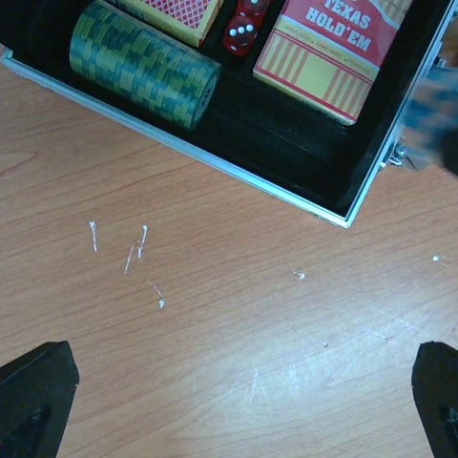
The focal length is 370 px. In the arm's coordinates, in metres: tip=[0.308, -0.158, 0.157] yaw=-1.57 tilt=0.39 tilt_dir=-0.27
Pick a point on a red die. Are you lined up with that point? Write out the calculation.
Red die: at (241, 31)
Where the gripper would land: (219, 271)
Error right in the image: about 0.012 m
Error up in the image: about 0.140 m
Image right, in the arm's axes = (cos(yaw), sin(yaw)) = (cos(-1.57), sin(-1.57)) = (0.001, -1.000)
Image up, in the arm's axes = (-sin(yaw), cos(yaw)) = (1.000, 0.001)
Move = error right * image right + error up * image up = 0.012 * (0.001, -1.000) + 0.140 * (1.000, 0.001) = (0.140, -0.012) m
New position = tip + move = (0.308, -0.158) + (0.140, -0.012) = (0.448, -0.170) m
Distance to move = sqrt(0.140^2 + (-0.012)^2) = 0.141 m
Lined up (within 0.02 m)? 0.141 >= 0.02, so no
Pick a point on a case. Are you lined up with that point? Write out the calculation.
Case: at (257, 134)
Where the gripper would land: (219, 271)
Error right in the image: about 0.023 m
Error up in the image: about 0.085 m
Image right, in the arm's axes = (cos(yaw), sin(yaw)) = (cos(-1.57), sin(-1.57)) = (0.001, -1.000)
Image up, in the arm's axes = (-sin(yaw), cos(yaw)) = (1.000, 0.001)
Move = error right * image right + error up * image up = 0.023 * (0.001, -1.000) + 0.085 * (1.000, 0.001) = (0.085, -0.023) m
New position = tip + move = (0.308, -0.158) + (0.085, -0.023) = (0.393, -0.181) m
Distance to move = sqrt(0.085^2 + (-0.023)^2) = 0.088 m
Lined up (within 0.02 m)? 0.088 >= 0.02, so no
